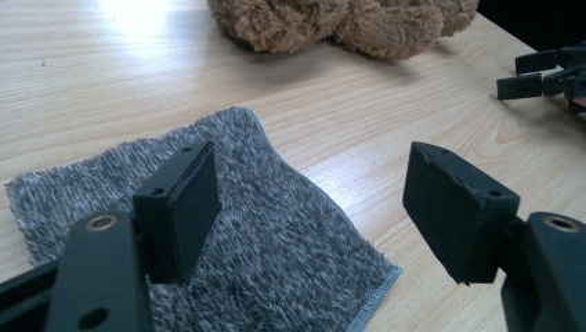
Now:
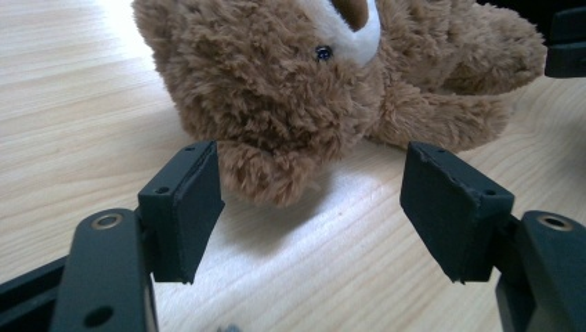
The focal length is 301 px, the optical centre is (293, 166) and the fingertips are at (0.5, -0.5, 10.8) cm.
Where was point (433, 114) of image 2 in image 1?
[388, 19]
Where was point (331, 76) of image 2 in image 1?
out of view
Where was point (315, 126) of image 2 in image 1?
out of view
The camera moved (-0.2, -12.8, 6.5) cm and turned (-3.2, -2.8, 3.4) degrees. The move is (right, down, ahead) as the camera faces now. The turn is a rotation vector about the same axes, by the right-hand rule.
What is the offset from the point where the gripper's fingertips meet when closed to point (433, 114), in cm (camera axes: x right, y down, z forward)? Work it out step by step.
Same point in image 1: (388, 19)
Lens distortion: small
Without the rotation = (388, 19) rotated by (3.2, 2.8, -3.4) degrees = (398, -11)
Shift in y = -11 - 114 = -125 px
Pixels from centre = -11 - 166 = -177 px
Depth = (focal length * move down - pixels from centre * move ahead) / shift = (301 * (-12.8) - (-177) * 6.5) / (-125) = (-3852.8 - (-1150.5)) / (-125) = -2702.3 / (-125) = 21.6 cm
Right of the camera = (x - centre x) * depth / focal length = (433 - 293) * 21.6 / 301 = 10.0 cm
Down from the camera = (y - centre y) * depth / focal length = (114 - 166) * 21.6 / 301 = -3.7 cm
From the fingertips = (right, down, depth) - fingertips = (10.0, -3.7, 21.6) - (0.5, -0.5, 10.8) = (9.5, -3.2, 10.8) cm
Is that point where the fingertips would close? no
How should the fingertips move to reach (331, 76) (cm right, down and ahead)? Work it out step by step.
Same point in image 1: out of view, so can't triangulate
Estimated depth ~ 15.3 cm
Right of the camera = (x - centre x) * depth / focal length = (331 - 293) * 15.3 / 301 = 1.9 cm
Down from the camera = (y - centre y) * depth / focal length = (76 - 166) * 15.3 / 301 = -4.6 cm
From the fingertips = (right, down, depth) - fingertips = (1.9, -4.6, 15.3) - (0.5, -0.5, 10.8) = (1.4, -4.1, 4.5) cm
Is that point where the fingertips would close? no
